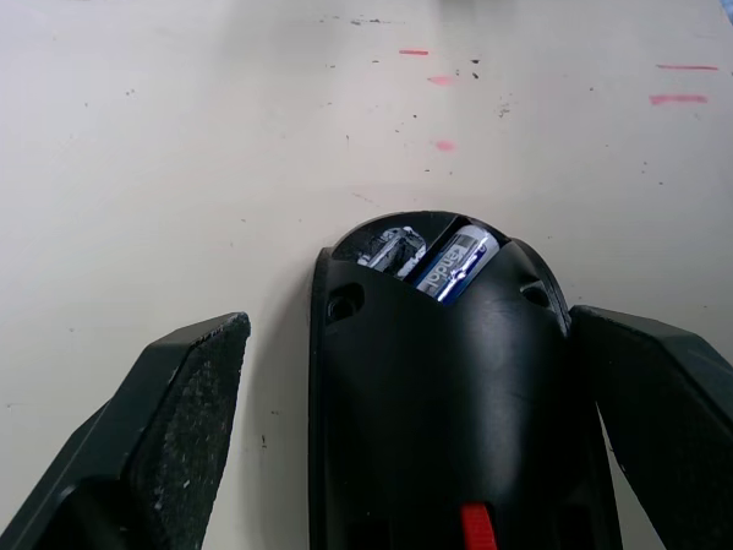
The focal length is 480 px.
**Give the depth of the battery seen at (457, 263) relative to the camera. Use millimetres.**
It's 116 mm away.

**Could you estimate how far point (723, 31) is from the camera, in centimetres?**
The depth is 20.2 cm.

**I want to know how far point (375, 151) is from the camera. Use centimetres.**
The camera is 16.3 cm from point (375, 151).

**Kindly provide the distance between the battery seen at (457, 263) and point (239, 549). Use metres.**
Around 0.078 m, point to point.

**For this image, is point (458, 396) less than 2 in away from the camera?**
no

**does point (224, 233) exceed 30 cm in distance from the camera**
no

